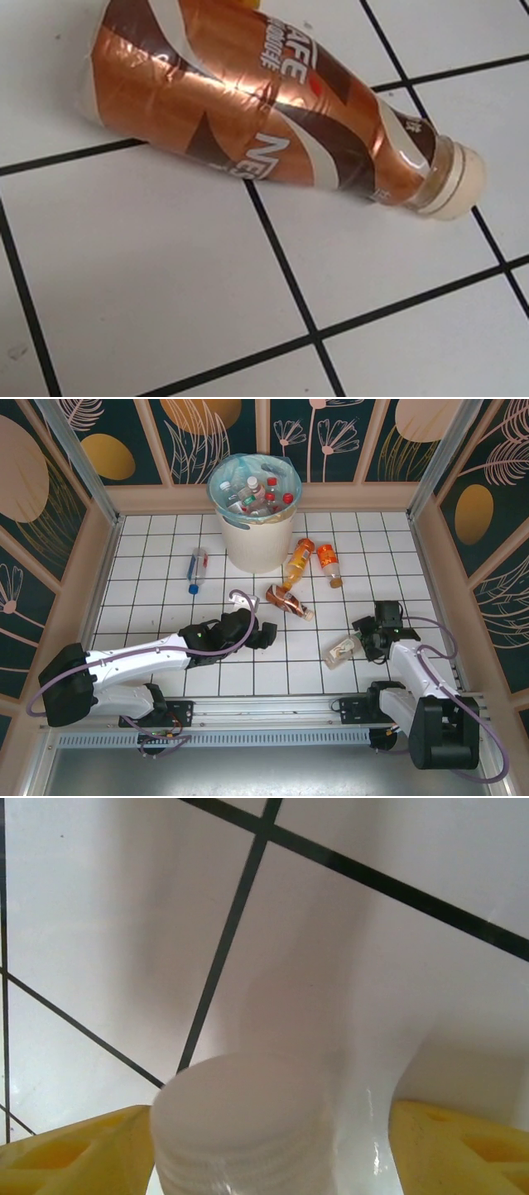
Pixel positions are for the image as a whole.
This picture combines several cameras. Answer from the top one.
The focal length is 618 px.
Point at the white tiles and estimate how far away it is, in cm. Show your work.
Position in the image: (170, 279)
Edges: (34, 301), (261, 228)
Size in pixels = sqrt((261 - 34)**2 + (301 - 228)**2) = 238 px
Physical size ~ 9.4 cm
Depth = focal length * physical size / size in pixels = 618 * 9.4 / 238 = 24.4 cm
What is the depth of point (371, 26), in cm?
30.6
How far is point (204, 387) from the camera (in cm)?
22.5
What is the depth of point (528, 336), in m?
0.26
